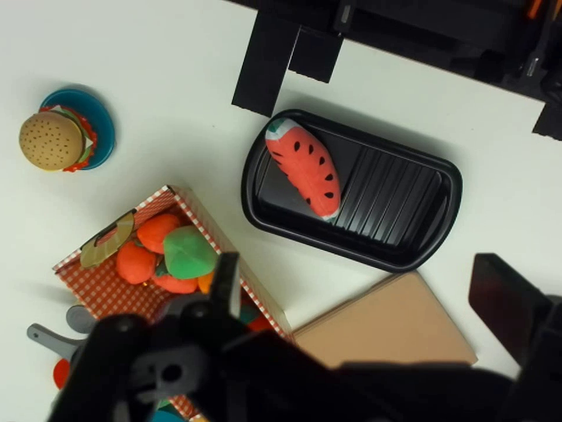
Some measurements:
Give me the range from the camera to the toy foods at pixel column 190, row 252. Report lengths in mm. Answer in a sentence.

The toy foods at pixel column 190, row 252 have a depth from the camera of 480 mm.

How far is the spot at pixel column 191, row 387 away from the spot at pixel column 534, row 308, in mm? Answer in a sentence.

The straight-line distance between the spot at pixel column 191, row 387 and the spot at pixel column 534, row 308 is 100 mm.

